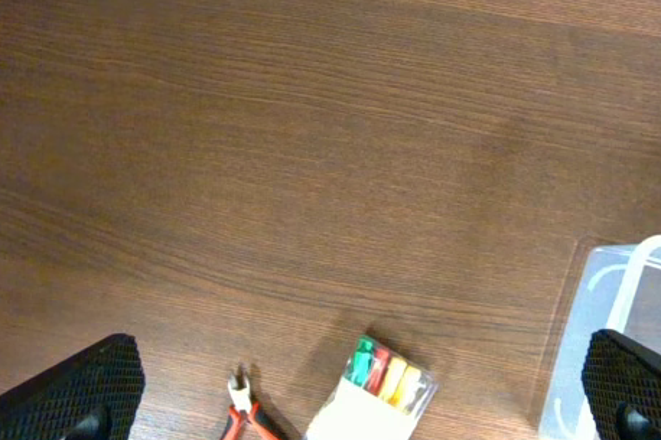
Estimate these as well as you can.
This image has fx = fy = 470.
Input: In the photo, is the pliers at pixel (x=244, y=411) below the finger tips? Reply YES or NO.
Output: YES
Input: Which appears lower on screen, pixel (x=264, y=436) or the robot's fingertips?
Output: pixel (x=264, y=436)
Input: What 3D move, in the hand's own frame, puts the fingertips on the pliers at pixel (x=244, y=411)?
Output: 0.098 m to the left, then 0.253 m down, then 0.189 m forward
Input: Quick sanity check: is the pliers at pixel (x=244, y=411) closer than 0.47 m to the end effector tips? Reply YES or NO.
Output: YES
